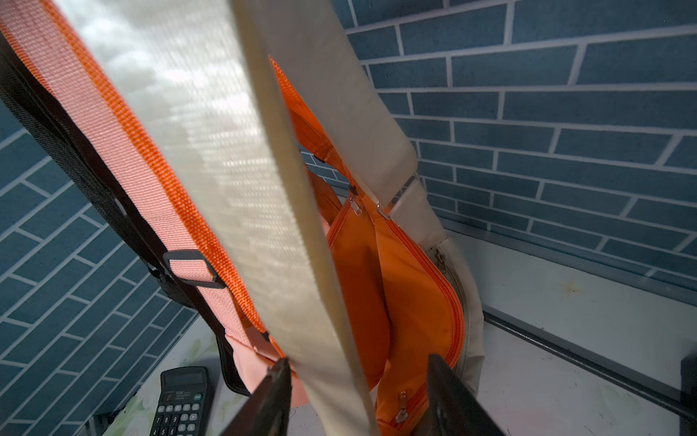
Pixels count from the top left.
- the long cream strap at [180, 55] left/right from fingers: left by 0.035 m
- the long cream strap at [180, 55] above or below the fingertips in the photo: above
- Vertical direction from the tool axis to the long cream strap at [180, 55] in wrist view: up
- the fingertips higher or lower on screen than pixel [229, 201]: lower
